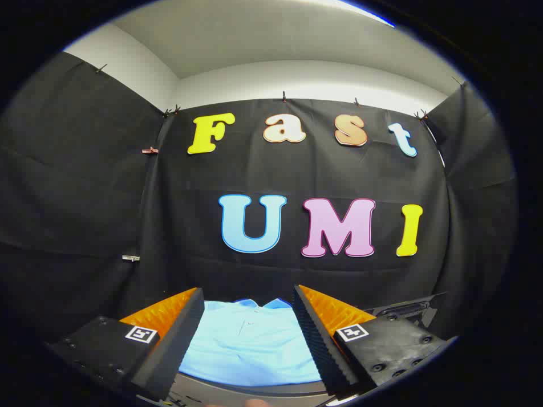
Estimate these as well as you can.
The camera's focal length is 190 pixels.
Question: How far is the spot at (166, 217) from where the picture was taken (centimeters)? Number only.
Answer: 92

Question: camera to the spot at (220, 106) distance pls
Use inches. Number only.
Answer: 43

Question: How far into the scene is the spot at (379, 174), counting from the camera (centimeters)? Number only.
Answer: 90

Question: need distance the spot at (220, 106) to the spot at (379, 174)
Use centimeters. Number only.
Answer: 111

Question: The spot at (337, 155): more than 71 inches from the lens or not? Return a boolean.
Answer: False

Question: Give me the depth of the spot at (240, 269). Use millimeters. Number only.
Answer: 850

